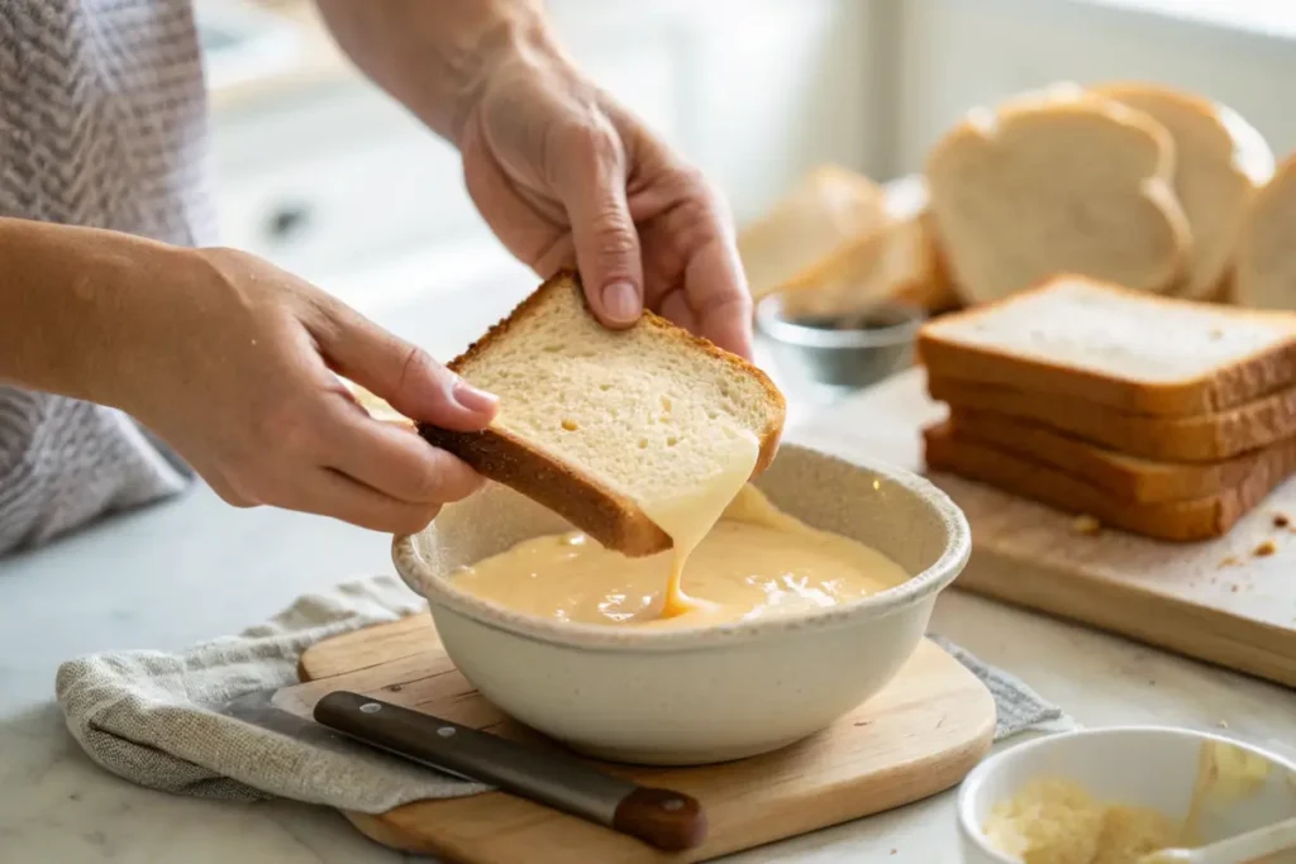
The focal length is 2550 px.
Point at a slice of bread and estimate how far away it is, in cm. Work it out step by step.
Location: (605, 413)
Opposite edges: (424, 425), (781, 433)
Apparent size = sqrt((781 - 424)^2 + (433 - 425)^2) = 357 px
Real size ≈ 12.7 cm
Depth = focal length * real size / apparent size = 2550 * 12.7 / 357 = 90.7 cm
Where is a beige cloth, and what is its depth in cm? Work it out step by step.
Location: (267, 763)
Opposite edges: (65, 716), (1053, 709)
Apparent size = sqrt((1053 - 65)^2 + (716 - 709)^2) = 988 px
Real size ≈ 34.5 cm
Depth = focal length * real size / apparent size = 2550 * 34.5 / 988 = 89.0 cm
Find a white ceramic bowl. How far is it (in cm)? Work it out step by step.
Location: (696, 662)
Opposite edges: (451, 658), (961, 569)
Apparent size = sqrt((961 - 451)^2 + (658 - 569)^2) = 518 px
Real size ≈ 17.0 cm
Depth = focal length * real size / apparent size = 2550 * 17.0 / 518 = 83.7 cm
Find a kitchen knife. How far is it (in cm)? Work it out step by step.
Location: (490, 764)
Opposite edges: (233, 702), (704, 826)
Apparent size = sqrt((704 - 233)^2 + (826 - 702)^2) = 487 px
Real size ≈ 16.2 cm
Depth = focal length * real size / apparent size = 2550 * 16.2 / 487 = 84.8 cm
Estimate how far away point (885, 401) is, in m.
1.194
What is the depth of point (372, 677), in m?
0.930
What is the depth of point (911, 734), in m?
0.880
